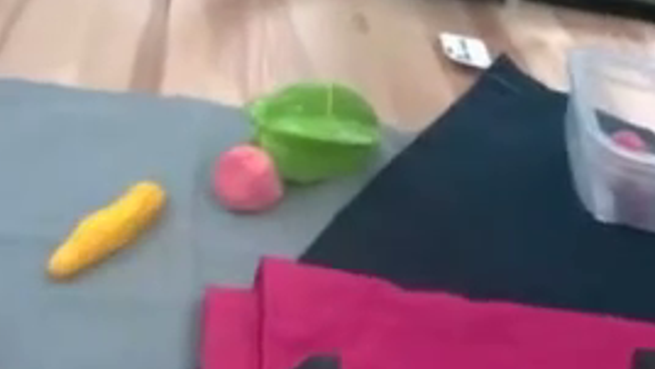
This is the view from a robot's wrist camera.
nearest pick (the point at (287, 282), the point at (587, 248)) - The point at (287, 282)
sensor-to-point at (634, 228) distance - 0.418 m
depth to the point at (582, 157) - 0.417 m
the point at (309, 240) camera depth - 0.364 m
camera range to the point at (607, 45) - 0.640 m
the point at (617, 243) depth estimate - 0.404 m
